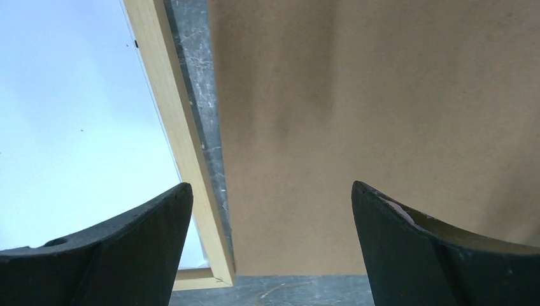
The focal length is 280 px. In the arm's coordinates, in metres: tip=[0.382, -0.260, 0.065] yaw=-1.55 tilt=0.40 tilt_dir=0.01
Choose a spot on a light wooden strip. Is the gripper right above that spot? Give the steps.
Light wooden strip: pixel (147, 14)
Spot straight below the gripper: (270, 145)
Gap right in the picture ≈ -0.065 m
Gap up in the picture ≈ 0.084 m
Picture right, in the arm's axes = (cos(yaw), sin(yaw)) = (cos(-1.55), sin(-1.55)) = (0.021, -1.000)
Picture up, in the arm's axes = (-sin(yaw), cos(yaw)) = (1.000, 0.021)
Move = gap right * picture right + gap up * picture up = -0.065 * (0.021, -1.000) + 0.084 * (1.000, 0.021) = (0.083, 0.067) m
Goal = tip + move = (0.382, -0.260) + (0.083, 0.067) = (0.465, -0.193) m
Distance to move = sqrt(0.083^2 + 0.067^2) = 0.107 m
Lined up (within 0.02 m)? 0.107 >= 0.02, so no
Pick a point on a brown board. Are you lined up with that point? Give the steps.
Brown board: pixel (379, 90)
Spot straight below the gripper: (270, 145)
Gap right in the picture ≈ 0.070 m
Gap up in the picture ≈ 0.040 m
Picture right, in the arm's axes = (cos(yaw), sin(yaw)) = (cos(-1.55), sin(-1.55)) = (0.021, -1.000)
Picture up, in the arm's axes = (-sin(yaw), cos(yaw)) = (1.000, 0.021)
Move = gap right * picture right + gap up * picture up = 0.070 * (0.021, -1.000) + 0.040 * (1.000, 0.021) = (0.041, -0.069) m
Goal = tip + move = (0.382, -0.260) + (0.041, -0.069) = (0.423, -0.329) m
Distance to move = sqrt(0.041^2 + (-0.069)^2) = 0.080 m
Lined up (within 0.02 m)? 0.080 >= 0.02, so no
